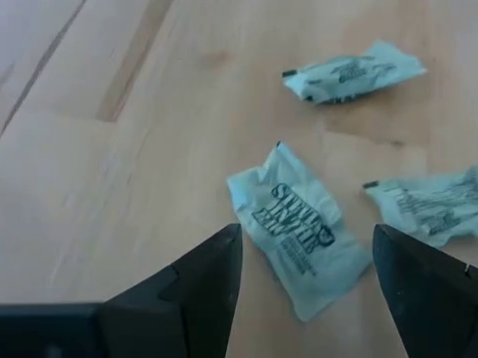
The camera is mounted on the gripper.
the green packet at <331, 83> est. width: 1.7 cm.
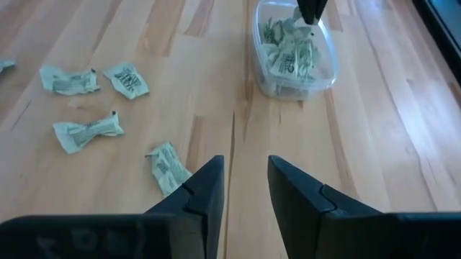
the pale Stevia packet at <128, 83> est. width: 3.1 cm.
